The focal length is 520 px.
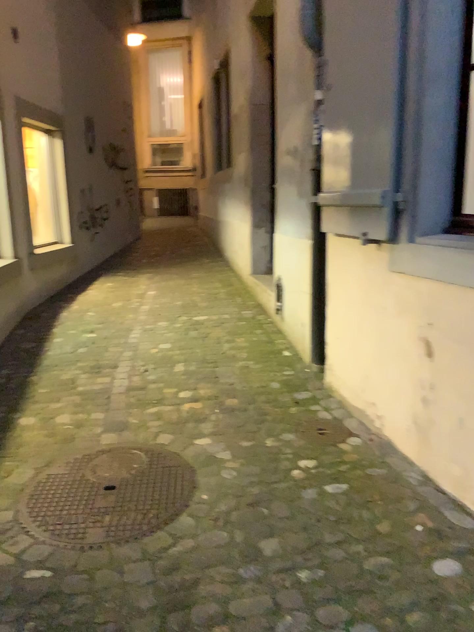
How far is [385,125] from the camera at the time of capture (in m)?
2.18

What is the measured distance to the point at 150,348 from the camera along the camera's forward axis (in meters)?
3.70

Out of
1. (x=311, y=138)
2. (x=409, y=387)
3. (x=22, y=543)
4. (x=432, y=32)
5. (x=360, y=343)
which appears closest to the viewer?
(x=22, y=543)

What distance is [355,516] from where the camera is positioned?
195 cm

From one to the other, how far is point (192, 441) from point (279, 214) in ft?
5.81

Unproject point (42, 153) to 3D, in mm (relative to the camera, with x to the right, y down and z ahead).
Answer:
(-1681, -1351, 4547)

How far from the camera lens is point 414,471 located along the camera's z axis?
220 centimetres

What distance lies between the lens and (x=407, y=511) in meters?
1.96

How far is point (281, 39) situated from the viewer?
3.02 metres

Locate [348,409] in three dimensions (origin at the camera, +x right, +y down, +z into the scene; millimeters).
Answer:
(596, 536, 2791)

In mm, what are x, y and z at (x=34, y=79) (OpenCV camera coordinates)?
(-1703, -1945, 4438)

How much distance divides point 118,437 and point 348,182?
5.44 ft

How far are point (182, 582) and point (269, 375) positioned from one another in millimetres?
1672

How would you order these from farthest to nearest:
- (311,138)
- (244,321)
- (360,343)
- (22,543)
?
(244,321)
(311,138)
(360,343)
(22,543)

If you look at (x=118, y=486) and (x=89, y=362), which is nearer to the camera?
(x=118, y=486)

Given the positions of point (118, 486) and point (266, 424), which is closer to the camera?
point (118, 486)

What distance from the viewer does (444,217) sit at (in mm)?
2178

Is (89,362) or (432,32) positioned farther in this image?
(89,362)

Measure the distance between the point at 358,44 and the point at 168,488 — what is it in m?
2.06

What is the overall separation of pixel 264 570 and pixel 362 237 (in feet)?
4.80

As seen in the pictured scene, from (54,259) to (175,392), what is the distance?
8.13 ft

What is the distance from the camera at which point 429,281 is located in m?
2.10

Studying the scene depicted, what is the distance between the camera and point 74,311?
4.52 meters
